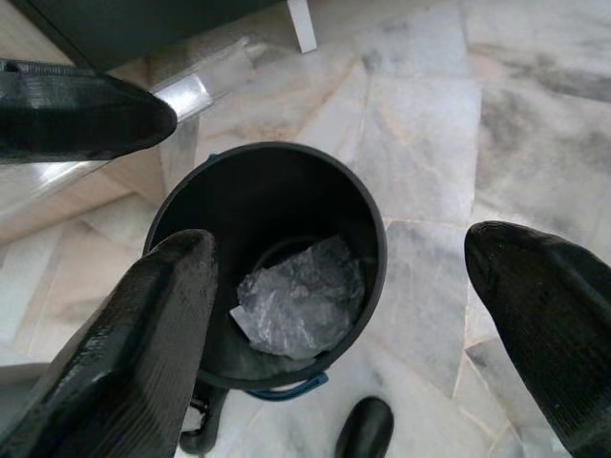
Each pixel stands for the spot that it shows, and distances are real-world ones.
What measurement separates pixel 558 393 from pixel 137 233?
83.8 cm

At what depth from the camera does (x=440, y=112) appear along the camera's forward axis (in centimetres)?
73.7

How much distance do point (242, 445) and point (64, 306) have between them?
47.3 cm

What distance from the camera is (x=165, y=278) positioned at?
6.8cm

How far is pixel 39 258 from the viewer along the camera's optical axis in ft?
2.804

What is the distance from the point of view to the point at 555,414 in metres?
0.070

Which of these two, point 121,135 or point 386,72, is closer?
point 121,135

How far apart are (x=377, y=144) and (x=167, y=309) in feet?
2.361

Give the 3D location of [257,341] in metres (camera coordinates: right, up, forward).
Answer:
(-0.073, -0.188, 0.609)

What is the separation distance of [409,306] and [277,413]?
284 mm

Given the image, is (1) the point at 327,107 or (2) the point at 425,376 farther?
(1) the point at 327,107

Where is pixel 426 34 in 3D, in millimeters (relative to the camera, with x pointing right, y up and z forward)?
(255, 389, 795)

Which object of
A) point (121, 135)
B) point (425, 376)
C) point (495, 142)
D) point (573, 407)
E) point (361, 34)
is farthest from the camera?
point (361, 34)

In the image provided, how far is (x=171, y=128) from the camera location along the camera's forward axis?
0.544 feet

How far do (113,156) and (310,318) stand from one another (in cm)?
52.4

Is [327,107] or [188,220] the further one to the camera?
[327,107]

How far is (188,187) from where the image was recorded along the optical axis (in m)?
0.477

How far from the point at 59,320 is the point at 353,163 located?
0.684 m

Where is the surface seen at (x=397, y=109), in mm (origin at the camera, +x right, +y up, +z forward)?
(186, 223, 759)

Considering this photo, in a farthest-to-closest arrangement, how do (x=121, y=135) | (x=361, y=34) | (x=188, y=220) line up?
(x=361, y=34) → (x=188, y=220) → (x=121, y=135)

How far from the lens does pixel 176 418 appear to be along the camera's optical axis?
0.232 feet

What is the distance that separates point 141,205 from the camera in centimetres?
82.5

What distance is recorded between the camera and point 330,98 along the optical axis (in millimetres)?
799
